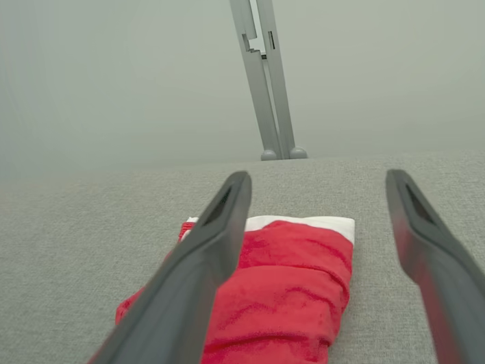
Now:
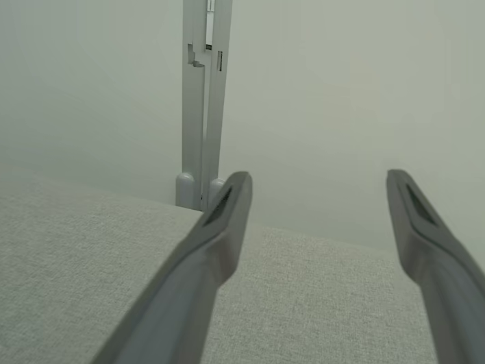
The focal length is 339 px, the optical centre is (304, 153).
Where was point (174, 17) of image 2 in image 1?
[225, 16]
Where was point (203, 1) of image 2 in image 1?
out of view
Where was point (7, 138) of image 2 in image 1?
[119, 163]
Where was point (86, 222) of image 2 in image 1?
[216, 177]
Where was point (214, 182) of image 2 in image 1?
[294, 151]
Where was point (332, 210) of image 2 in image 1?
[405, 147]
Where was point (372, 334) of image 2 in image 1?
[472, 192]
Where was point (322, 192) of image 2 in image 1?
[391, 132]
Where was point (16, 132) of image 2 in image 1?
[124, 157]
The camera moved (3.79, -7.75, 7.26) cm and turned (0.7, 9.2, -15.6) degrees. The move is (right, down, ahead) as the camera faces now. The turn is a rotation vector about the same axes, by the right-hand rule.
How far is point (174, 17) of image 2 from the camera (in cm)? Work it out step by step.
In image 1: (225, 16)
Lens distortion: small
With the camera's turn undone = (225, 16) rotated by (-0.7, -9.2, 15.6) degrees = (208, -9)
Shift in x = 208 - 174 = 34 px
Pixels from centre = 208 - 304 = -96 px
Depth = (focal length · move right - pixels from centre · move ahead) / shift = (339 · 3.79 - (-96) · 7.26) / 34 = (1284.81 - (-696.96)) / 34 = 1981.77 / 34 = 58.3 cm
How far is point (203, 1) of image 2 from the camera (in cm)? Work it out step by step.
In image 1: out of view, so can't triangulate
Depth by eye ≈ 56.0 cm
